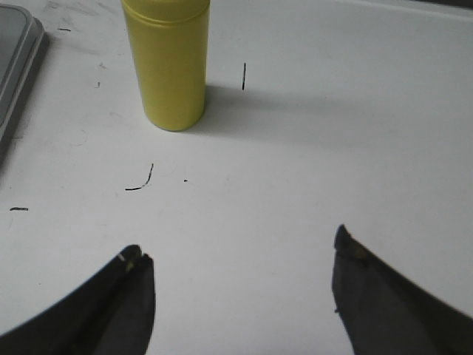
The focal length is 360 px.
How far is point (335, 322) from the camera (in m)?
0.314
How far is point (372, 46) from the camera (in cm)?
45.9
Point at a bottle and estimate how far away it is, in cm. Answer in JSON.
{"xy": [168, 29], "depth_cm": 25.5}
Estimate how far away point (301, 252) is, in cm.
33.8
